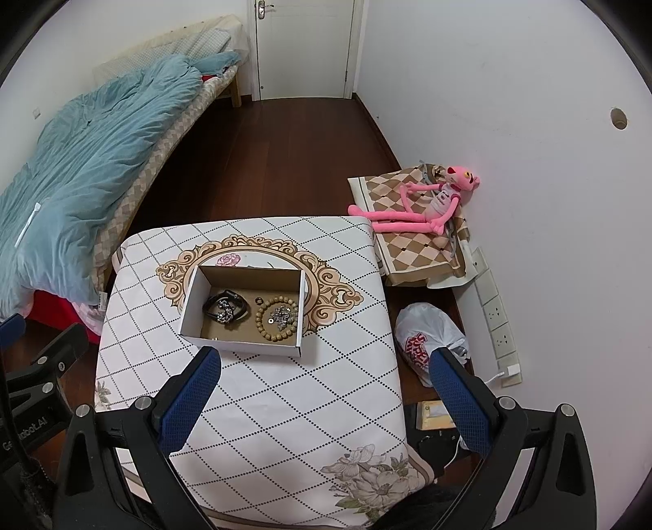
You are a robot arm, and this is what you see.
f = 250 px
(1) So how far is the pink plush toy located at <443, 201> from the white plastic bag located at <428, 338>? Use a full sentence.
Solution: The pink plush toy located at <443, 201> and the white plastic bag located at <428, 338> are 44.4cm apart.
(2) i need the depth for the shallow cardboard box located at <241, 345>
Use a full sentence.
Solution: Measured from the camera, the shallow cardboard box located at <241, 345> is 32.9cm away.
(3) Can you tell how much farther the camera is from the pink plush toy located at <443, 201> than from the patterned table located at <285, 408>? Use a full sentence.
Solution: From the camera, the pink plush toy located at <443, 201> is more distant than the patterned table located at <285, 408> by 39.4cm.
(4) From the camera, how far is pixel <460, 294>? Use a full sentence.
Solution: The distance between the lens and pixel <460, 294> is 82.2cm.
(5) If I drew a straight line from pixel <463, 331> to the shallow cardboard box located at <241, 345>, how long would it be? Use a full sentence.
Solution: The segment joining pixel <463, 331> and the shallow cardboard box located at <241, 345> has a length of 78.4cm.
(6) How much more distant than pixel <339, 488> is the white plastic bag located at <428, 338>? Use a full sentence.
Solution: Relative to the camera, the white plastic bag located at <428, 338> is deeper than pixel <339, 488> by 41.2cm.
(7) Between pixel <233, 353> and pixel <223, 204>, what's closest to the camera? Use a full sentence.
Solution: Of pixel <233, 353> and pixel <223, 204>, the lower depth value goes to pixel <233, 353>.
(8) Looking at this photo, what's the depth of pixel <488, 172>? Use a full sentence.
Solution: Pixel <488, 172> sits 59.5cm from the camera.
